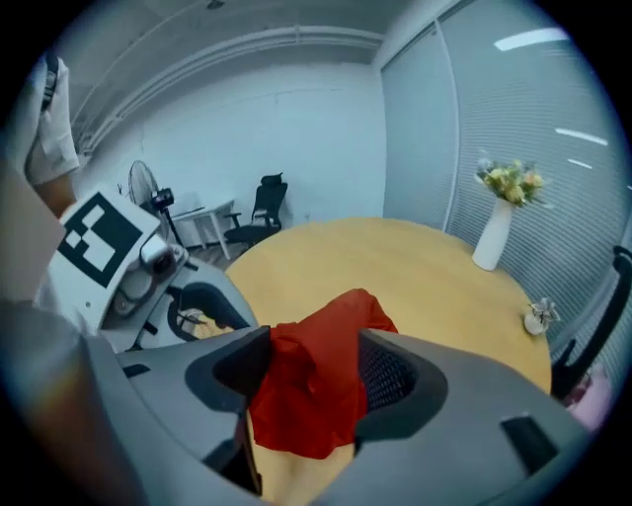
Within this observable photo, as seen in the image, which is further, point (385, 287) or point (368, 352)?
point (385, 287)

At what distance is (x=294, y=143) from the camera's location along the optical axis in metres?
1.673

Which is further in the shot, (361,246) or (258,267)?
(361,246)

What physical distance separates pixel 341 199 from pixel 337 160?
1.736 feet

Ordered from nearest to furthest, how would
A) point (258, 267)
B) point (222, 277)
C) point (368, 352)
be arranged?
point (368, 352) < point (222, 277) < point (258, 267)

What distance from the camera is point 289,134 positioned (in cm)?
161.5

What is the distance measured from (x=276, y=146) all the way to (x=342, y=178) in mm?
987

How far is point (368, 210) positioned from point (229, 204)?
2064 millimetres

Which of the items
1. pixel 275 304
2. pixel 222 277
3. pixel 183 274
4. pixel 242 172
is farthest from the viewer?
pixel 242 172

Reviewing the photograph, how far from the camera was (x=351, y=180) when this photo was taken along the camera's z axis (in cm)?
186.6

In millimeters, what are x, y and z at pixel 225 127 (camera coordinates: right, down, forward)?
(-1185, -1748, 1501)

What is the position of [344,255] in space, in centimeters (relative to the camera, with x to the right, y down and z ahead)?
(10.4, 0.2, 47.1)

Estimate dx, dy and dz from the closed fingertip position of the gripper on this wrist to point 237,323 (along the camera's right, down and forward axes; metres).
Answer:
(-0.070, 0.018, 0.031)

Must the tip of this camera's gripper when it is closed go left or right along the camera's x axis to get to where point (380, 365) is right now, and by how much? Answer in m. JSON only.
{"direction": "right", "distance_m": 0.043}

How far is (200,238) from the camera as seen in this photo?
2.288 metres

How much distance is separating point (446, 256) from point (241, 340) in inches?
24.41

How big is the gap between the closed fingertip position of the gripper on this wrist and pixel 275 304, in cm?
23.2

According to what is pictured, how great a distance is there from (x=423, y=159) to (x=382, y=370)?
66.08 inches

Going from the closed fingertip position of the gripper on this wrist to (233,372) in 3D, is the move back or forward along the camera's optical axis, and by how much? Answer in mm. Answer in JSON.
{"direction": "back", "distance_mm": 52}

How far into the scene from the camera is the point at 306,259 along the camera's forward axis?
465mm

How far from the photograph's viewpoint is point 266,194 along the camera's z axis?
181.0 cm

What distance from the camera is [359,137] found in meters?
1.572

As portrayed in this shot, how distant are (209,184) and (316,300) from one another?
250.2 cm

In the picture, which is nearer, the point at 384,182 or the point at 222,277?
the point at 222,277

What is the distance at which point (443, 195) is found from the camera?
92.0cm

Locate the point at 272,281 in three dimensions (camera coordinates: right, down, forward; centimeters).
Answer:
(-10.7, 7.0, 38.8)

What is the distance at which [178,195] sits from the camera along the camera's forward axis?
1905 millimetres
